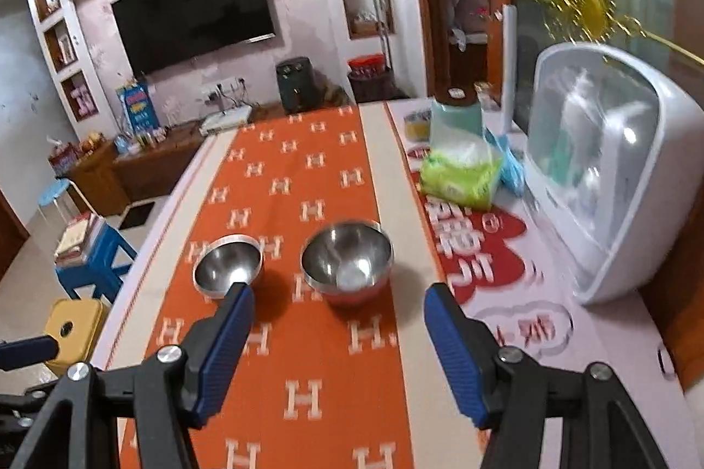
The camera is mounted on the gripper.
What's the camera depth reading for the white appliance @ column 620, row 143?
24.3 centimetres

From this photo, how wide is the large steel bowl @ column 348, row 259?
11.8 centimetres

